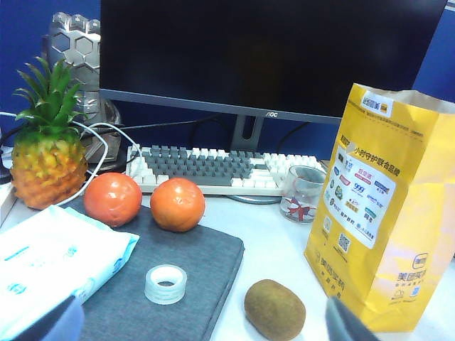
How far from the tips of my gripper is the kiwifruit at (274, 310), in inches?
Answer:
My estimate: 11.5 inches.
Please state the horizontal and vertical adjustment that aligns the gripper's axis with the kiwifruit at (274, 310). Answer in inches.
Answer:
The gripper should go 2.1 inches to the right and 9.0 inches down.
